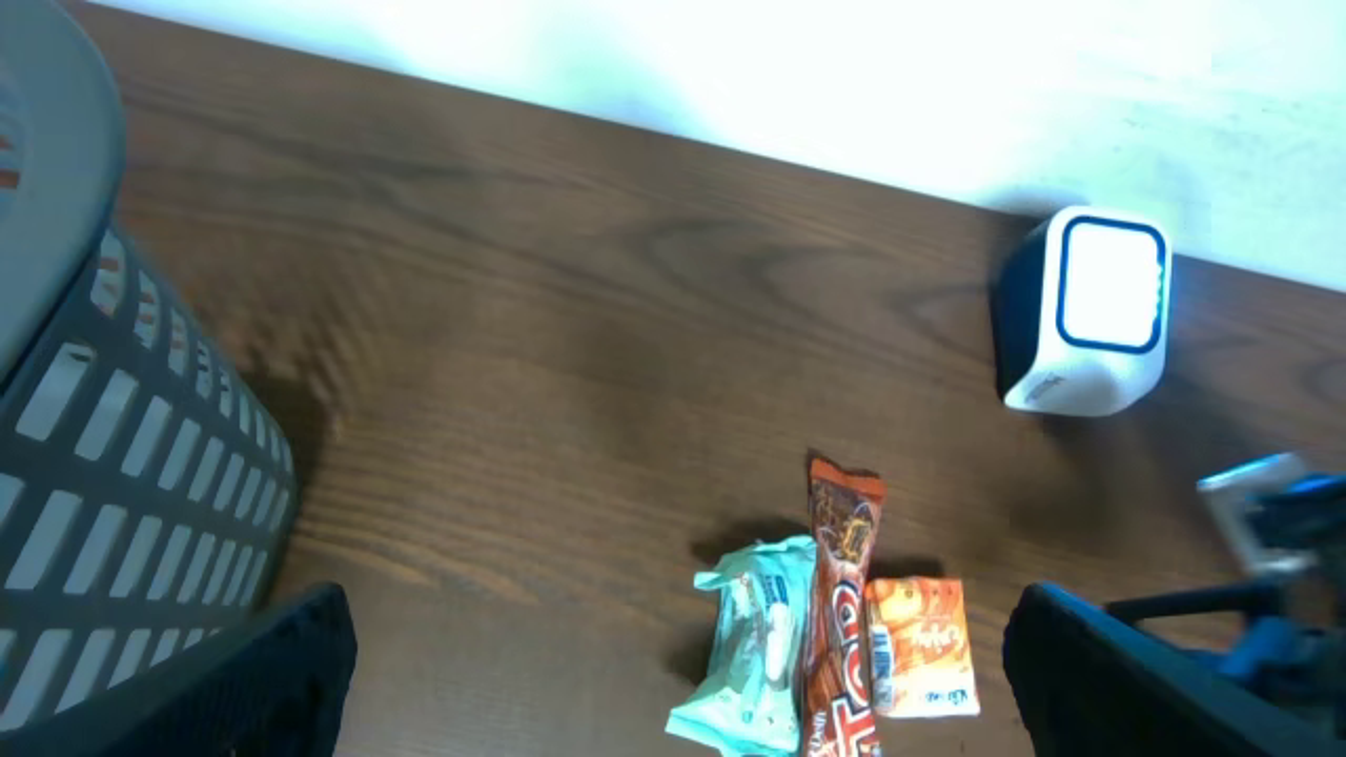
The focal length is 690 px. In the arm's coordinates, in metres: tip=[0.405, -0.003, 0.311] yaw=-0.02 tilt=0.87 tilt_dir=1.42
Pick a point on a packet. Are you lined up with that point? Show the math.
Packet: pixel (737, 715)
Spot straight below the gripper: (587, 656)
Offset right in the picture ≈ 0.077 m
Offset up in the picture ≈ -0.028 m
Picture right, in the arm's axes = (cos(yaw), sin(yaw)) = (cos(-0.02), sin(-0.02)) = (1.000, -0.020)
Picture up, in the arm's axes = (-sin(yaw), cos(yaw)) = (0.020, 1.000)
Move = offset right · picture right + offset up · picture up = 0.077 · (1.000, -0.020) + (-0.028) · (0.020, 1.000) = (0.076, -0.030) m
Target = tip + move = (0.405, -0.003) + (0.076, -0.030) = (0.481, -0.033) m
Length of the move = √(0.076² + (-0.030)²) = 0.082 m
Lined up (within 0.02 m)? 0.082 ≥ 0.02, so no
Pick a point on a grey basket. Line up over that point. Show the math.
Grey basket: pixel (148, 463)
Spot straight below the gripper: (587, 656)
Offset right in the picture ≈ -0.155 m
Offset up in the picture ≈ 0.055 m
Picture right, in the arm's axes = (cos(yaw), sin(yaw)) = (cos(-0.02), sin(-0.02)) = (1.000, -0.020)
Picture up, in the arm's axes = (-sin(yaw), cos(yaw)) = (0.020, 1.000)
Move = offset right · picture right + offset up · picture up = -0.155 · (1.000, -0.020) + 0.055 · (0.020, 1.000) = (-0.154, 0.058) m
Target = tip + move = (0.405, -0.003) + (-0.154, 0.058) = (0.251, 0.055) m
Length of the move = √((-0.154)² + 0.058²) = 0.165 m
Already lined up (within 0.02 m)? 0.165 ≥ 0.02, so no
